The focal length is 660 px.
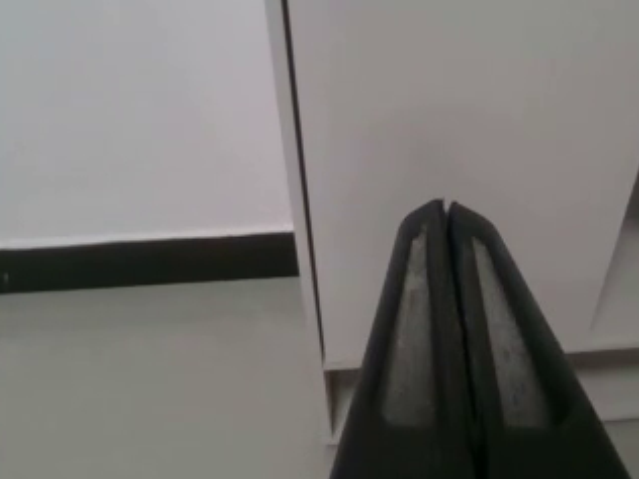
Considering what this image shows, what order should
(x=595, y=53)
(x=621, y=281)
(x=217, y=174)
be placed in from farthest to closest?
(x=217, y=174) → (x=621, y=281) → (x=595, y=53)

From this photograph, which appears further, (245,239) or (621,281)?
(245,239)

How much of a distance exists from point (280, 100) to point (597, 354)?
571 millimetres

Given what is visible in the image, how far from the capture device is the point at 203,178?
0.89m

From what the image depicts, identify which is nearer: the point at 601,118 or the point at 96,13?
the point at 601,118

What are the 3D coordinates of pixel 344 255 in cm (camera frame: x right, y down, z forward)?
(2.2, 1.4, 55.2)

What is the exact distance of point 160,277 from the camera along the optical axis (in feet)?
3.21

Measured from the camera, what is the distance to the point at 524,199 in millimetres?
524

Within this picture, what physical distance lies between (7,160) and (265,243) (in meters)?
0.34

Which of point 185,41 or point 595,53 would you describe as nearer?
point 595,53

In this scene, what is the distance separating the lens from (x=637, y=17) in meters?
0.43

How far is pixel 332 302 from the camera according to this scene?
58.7 cm

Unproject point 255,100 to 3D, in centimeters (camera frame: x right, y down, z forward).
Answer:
(-7.5, -16.8, 81.3)

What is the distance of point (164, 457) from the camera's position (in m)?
0.79

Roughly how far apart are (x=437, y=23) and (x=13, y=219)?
705 mm

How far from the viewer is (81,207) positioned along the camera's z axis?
913 mm

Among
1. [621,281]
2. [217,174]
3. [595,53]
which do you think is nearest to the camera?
[595,53]

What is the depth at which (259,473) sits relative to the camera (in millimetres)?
765

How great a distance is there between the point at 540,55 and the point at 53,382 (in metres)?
0.73

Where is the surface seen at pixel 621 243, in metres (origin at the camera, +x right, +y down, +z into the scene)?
(0.366, 0.005, 0.765)

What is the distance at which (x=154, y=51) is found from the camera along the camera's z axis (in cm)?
77.3

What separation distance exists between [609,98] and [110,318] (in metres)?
0.73

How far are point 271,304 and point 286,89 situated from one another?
1.787 ft
